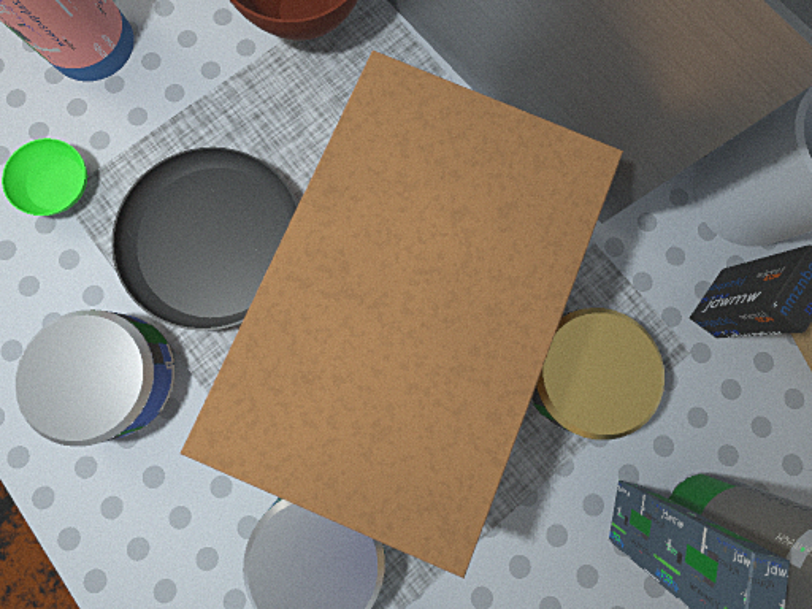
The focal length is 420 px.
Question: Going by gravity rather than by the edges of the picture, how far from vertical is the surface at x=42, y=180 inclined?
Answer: 90 degrees

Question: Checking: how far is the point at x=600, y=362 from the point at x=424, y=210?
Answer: 15 cm

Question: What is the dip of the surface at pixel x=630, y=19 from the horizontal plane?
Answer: 90 degrees

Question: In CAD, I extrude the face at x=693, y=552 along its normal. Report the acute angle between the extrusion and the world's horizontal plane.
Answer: 0 degrees

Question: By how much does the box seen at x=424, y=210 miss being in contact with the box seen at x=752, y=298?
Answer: 12 cm

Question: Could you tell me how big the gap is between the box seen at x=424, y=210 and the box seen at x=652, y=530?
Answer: 11 cm

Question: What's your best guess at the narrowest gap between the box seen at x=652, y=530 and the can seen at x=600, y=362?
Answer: 4 cm

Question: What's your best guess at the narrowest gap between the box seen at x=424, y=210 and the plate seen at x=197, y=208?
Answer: 1 cm

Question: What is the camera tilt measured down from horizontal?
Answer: 82 degrees

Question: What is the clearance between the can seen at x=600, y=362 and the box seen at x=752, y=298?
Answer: 5 cm

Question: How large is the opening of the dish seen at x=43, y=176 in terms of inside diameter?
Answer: 6 cm

